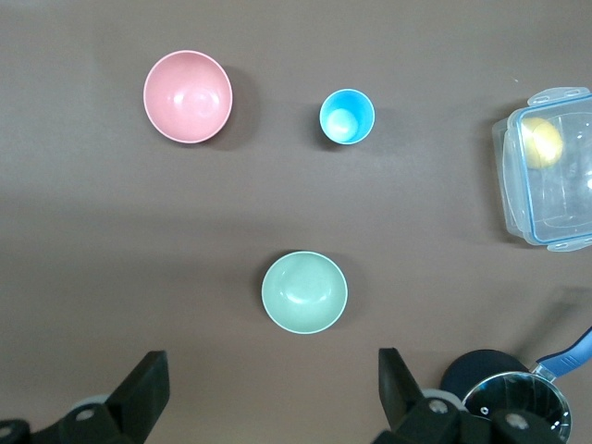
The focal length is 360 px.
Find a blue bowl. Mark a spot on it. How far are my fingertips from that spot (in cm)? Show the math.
Where the fingertips would meet: at (274, 353), depth: about 16.4 cm
Blue bowl: at (346, 116), depth: about 56.7 cm
Forward = object depth - fingertip depth = 56.7 - 16.4 = 40.3 cm
Right of the fingertips: about 8.7 cm
Down from the fingertips: about -23.0 cm
Straight-line distance = sqrt(forward^2 + right^2 + down^2) = sqrt(40.3^2 + 8.7^2 + (-23.0)^2) = 47.2 cm
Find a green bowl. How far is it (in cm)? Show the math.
Pixel: (305, 286)
Edges: (262, 292), (347, 292)
Apparent size = 347 - 262 = 85 px
Actual size: about 13.8 cm
Depth = focal length * actual size / apparent size = 360 * 13.8 / 85 = 58.4 cm
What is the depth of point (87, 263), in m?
0.62
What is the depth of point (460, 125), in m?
0.57
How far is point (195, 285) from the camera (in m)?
0.62
